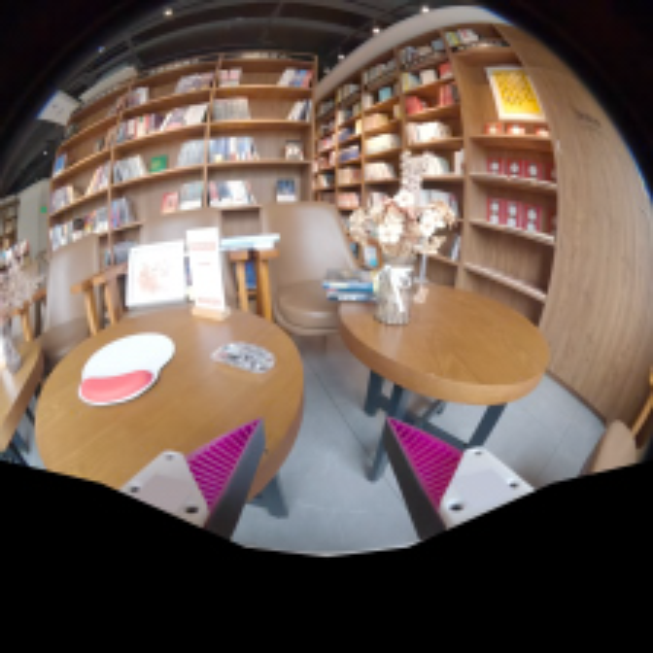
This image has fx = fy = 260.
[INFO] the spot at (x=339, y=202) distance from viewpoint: 3505 millimeters
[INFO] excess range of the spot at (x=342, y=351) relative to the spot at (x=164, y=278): 486 millimeters
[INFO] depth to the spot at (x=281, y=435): 284 millimeters
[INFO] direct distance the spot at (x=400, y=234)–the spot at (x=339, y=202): 3490 millimeters
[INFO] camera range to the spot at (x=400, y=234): 438 millimeters
